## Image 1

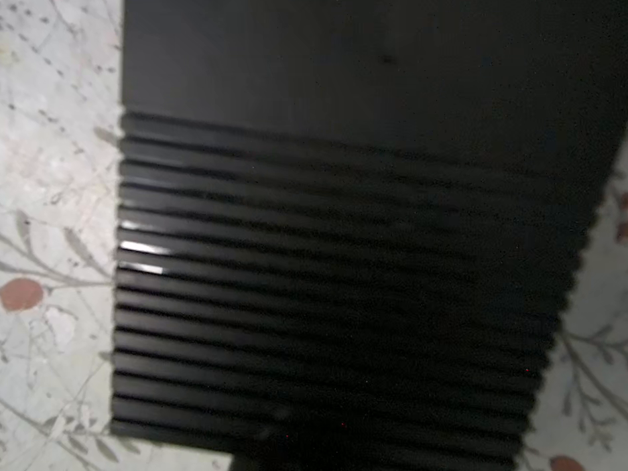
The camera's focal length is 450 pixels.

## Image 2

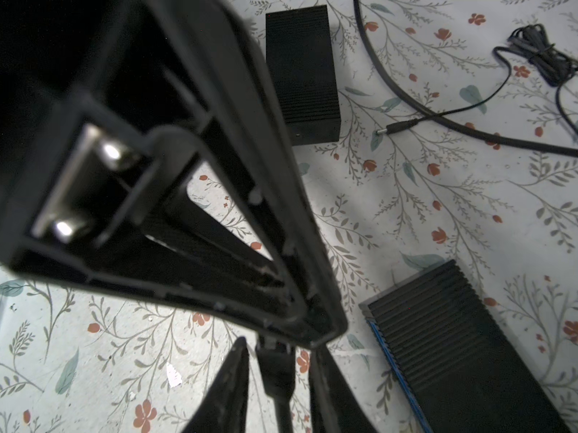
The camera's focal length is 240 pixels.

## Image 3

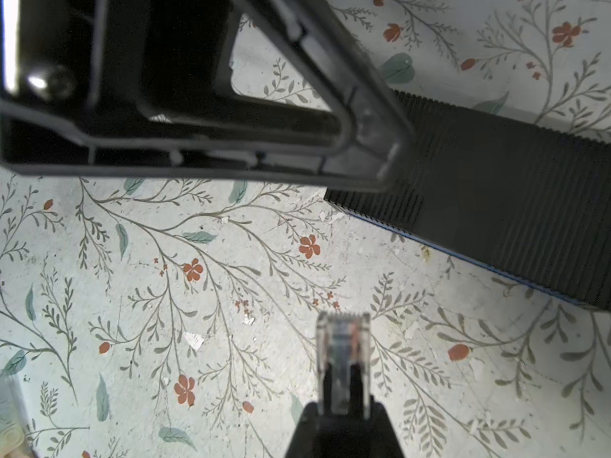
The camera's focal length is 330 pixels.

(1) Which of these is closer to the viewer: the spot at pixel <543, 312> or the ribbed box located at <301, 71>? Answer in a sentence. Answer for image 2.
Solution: The spot at pixel <543, 312> sits closer.
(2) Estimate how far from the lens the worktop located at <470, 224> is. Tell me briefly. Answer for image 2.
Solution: Looks like 0.200 metres.
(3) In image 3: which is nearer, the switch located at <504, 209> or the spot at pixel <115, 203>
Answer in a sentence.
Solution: The switch located at <504, 209> is nearer the lens.
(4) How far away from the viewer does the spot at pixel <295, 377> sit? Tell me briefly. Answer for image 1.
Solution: Roughly 0.076 metres.
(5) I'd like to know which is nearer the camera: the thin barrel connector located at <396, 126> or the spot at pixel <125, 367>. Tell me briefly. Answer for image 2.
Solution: Should be the spot at pixel <125, 367>.
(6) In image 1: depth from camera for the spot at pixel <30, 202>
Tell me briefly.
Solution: 0.090 metres or so.
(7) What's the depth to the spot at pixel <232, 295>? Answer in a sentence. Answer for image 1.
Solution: It's about 0.072 metres away.
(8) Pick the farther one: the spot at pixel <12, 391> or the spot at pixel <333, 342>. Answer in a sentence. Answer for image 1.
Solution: The farther one is the spot at pixel <12, 391>.
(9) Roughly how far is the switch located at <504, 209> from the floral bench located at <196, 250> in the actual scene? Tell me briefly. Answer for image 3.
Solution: 0.196 metres
